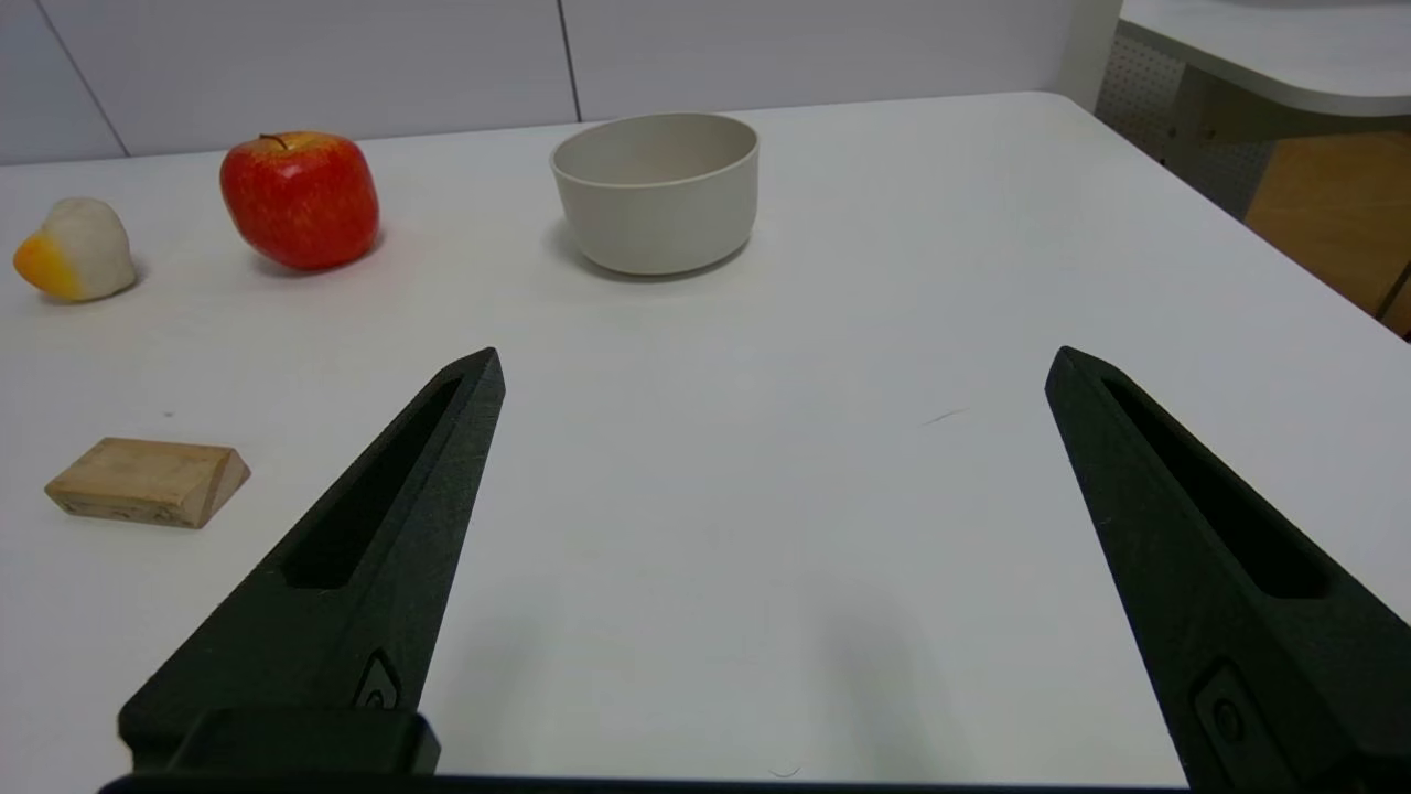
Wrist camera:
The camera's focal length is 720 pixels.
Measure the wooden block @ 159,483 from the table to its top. 0.016 m.
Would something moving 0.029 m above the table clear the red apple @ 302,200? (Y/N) N.
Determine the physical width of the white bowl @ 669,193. 0.101 m.
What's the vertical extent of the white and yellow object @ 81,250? 0.046 m.
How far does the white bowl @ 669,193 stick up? 0.057 m.
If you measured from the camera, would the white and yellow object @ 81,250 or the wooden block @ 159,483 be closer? The wooden block.
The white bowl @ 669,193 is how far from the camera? 0.343 m.
